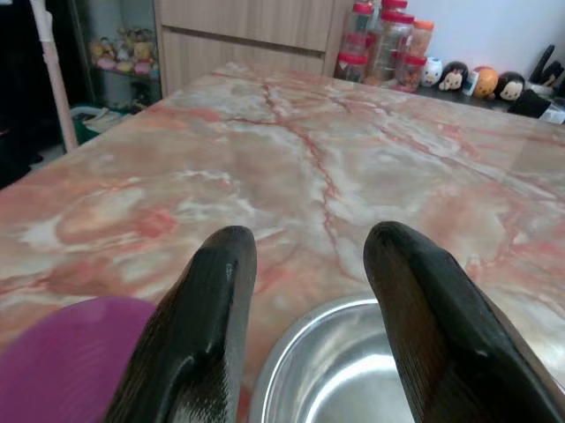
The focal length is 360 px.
Taking the spot at 237,230 as the reference, the spot at 247,385 is farther away by 4.7 in.
Relative to the camera, the spot at 316,116 sits at a depth of 23.0 in.
Measured from the camera, the spot at 242,99 is 24.1 in away.
With the spot at 209,103 set to zero depth, the spot at 339,77 sits at 25.0 in.
The camera sees the spot at 24,337 at a depth of 5.5 in.
The spot at 237,230 and the spot at 24,337 are 4.4 in apart.
